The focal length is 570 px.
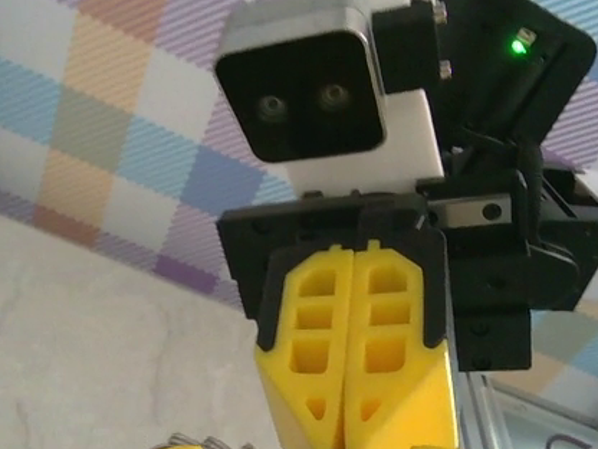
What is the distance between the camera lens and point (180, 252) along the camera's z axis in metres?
0.78

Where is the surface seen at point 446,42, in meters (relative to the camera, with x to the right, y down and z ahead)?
(0.058, -0.071, 0.227)

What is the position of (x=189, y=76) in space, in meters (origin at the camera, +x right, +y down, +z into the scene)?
(-0.127, -0.169, 0.665)

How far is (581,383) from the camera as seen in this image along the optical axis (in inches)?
32.99

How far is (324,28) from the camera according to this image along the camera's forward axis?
0.14m

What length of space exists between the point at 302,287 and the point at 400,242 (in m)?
0.03

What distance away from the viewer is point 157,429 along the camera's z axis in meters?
0.54

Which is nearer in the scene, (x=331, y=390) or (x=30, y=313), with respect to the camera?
(x=331, y=390)

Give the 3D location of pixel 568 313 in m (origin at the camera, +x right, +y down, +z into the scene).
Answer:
(0.376, 0.124, 0.775)

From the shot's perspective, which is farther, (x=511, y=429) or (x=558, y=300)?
(x=511, y=429)

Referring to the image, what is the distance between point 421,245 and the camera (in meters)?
0.16

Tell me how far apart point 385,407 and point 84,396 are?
482 mm

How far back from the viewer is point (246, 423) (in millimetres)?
587

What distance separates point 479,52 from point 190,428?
46.2cm

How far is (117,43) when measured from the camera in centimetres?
65.2

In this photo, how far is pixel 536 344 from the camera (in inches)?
31.77

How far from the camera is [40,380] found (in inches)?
20.75

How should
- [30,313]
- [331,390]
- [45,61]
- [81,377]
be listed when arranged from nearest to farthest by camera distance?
1. [331,390]
2. [81,377]
3. [30,313]
4. [45,61]

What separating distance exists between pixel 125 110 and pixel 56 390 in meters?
0.34

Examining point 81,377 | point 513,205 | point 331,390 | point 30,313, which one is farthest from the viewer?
point 30,313

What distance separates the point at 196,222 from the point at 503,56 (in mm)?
582

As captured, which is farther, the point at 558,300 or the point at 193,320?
the point at 193,320

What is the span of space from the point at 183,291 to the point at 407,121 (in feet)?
1.92
